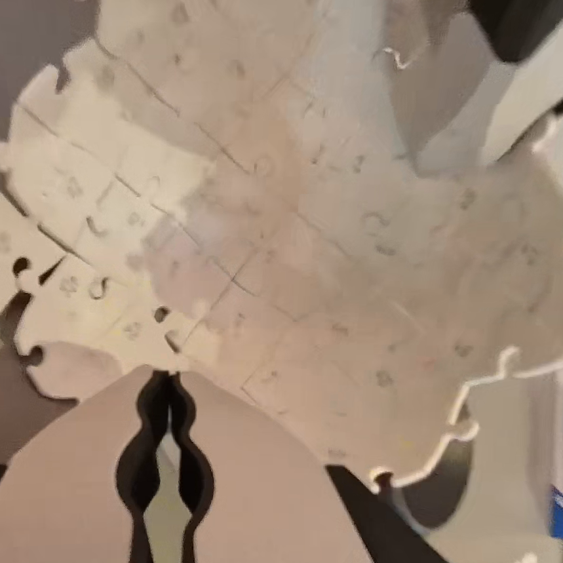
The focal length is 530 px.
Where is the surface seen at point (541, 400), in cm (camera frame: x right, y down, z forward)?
(17.1, 8.6, 39.4)

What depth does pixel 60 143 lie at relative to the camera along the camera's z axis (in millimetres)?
136

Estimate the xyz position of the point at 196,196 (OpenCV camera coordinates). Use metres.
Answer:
(-0.027, -0.024, 0.168)

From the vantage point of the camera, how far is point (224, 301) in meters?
0.17

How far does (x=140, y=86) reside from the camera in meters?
0.15

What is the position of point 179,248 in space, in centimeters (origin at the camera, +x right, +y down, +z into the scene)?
(-3.3, -0.9, 16.7)

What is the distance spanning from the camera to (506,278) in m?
0.14

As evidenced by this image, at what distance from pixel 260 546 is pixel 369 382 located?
0.09 metres

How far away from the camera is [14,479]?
78mm

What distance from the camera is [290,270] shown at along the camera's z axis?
0.580 ft

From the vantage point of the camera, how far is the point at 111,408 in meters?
0.10

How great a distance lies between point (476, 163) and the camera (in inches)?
5.61

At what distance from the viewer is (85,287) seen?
0.14 m
